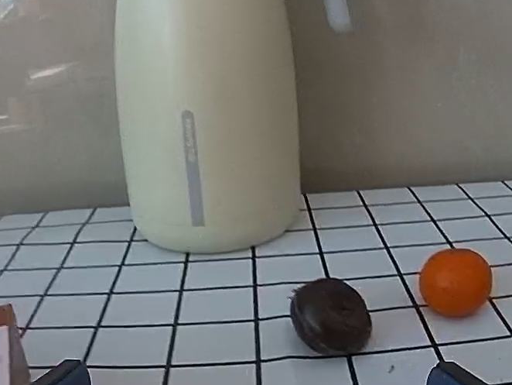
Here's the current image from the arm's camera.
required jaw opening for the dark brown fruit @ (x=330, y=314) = 3.9 centimeters
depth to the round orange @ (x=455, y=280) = 30.4 centimeters
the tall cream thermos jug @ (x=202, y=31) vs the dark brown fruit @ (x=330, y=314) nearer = the dark brown fruit
